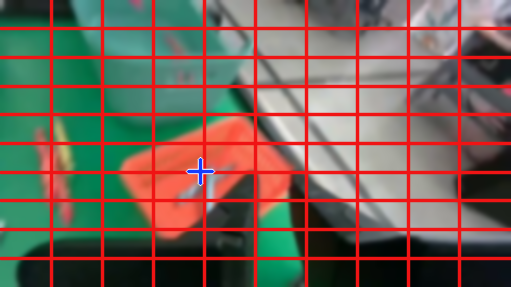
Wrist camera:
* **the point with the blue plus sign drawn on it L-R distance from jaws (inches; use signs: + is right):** -3.0
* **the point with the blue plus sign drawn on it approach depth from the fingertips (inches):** 7.5
